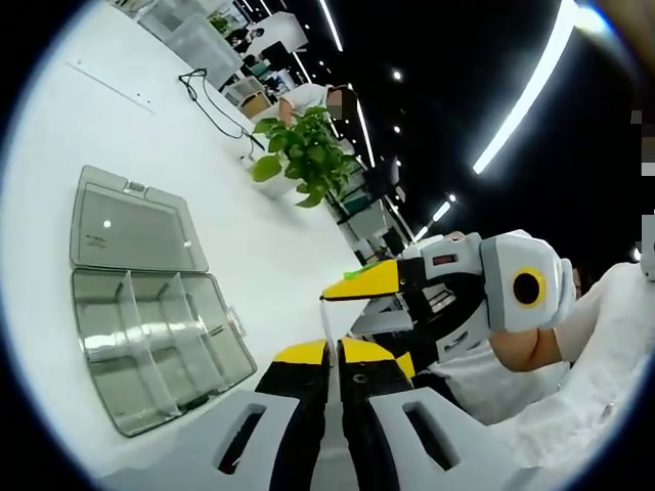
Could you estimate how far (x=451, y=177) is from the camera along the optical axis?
347.0 cm

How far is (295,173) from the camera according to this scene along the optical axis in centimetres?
59.4

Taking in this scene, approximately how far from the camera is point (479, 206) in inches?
124.17

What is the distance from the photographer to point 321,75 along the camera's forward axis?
167.14 inches

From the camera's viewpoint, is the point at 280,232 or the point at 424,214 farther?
the point at 424,214

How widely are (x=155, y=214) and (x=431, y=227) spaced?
5.616m

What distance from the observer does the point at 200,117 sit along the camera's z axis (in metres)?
0.458

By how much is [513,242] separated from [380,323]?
4.370 feet

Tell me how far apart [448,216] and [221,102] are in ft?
15.370

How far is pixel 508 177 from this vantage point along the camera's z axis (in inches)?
85.73

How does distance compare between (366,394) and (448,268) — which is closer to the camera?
(366,394)

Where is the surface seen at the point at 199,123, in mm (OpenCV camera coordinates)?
(-363, -329, 436)

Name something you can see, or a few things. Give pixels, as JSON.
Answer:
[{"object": "thin clear divider", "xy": [328, 324]}]

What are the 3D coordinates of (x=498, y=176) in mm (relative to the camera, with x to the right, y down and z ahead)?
(2448, -993, 2351)

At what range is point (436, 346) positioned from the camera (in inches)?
4.89

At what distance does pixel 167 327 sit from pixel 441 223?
5293mm

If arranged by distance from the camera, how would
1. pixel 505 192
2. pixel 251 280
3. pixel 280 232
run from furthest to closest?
pixel 505 192 > pixel 280 232 > pixel 251 280

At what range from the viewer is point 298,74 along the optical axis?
4.148 m
